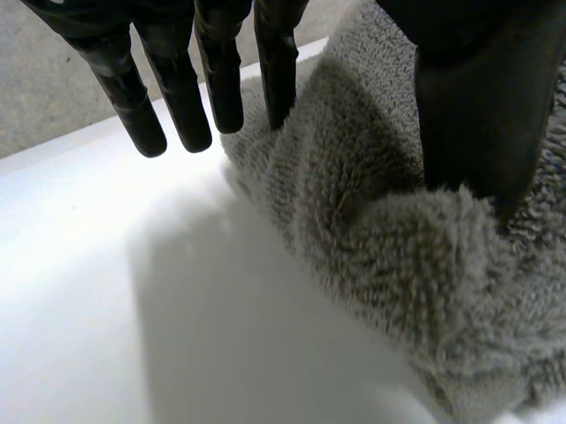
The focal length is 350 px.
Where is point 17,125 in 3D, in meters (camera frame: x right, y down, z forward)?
(-0.415, -0.139, 0.535)

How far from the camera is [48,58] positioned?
521mm

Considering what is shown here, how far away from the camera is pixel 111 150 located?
1.480 ft

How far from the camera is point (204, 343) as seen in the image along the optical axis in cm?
23.5

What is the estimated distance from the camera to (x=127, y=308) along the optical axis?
0.26 m

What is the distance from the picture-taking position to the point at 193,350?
0.23 m

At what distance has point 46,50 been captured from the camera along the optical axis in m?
0.52

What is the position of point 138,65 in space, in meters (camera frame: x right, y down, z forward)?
(-0.243, -0.250, 0.577)

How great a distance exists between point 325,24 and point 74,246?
2.067 feet

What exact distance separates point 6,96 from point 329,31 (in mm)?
581

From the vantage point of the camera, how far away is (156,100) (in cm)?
60.8

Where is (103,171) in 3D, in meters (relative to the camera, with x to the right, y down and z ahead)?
(-0.215, -0.052, 0.413)

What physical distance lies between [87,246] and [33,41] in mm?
389

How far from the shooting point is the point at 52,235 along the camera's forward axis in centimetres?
33.4

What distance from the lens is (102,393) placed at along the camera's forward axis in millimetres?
218

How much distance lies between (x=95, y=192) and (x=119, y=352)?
0.21 metres

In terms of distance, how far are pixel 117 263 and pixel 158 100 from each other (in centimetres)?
40.0

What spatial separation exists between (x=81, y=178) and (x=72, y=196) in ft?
0.11
